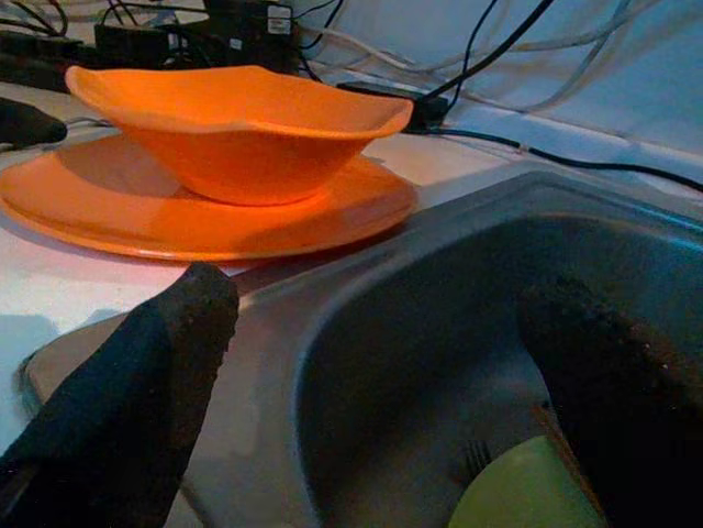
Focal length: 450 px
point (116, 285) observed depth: 0.18 m
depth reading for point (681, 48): 0.36 m
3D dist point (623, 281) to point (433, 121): 0.26 m
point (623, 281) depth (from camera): 0.34 m
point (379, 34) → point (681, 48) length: 0.33 m
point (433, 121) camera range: 0.49 m
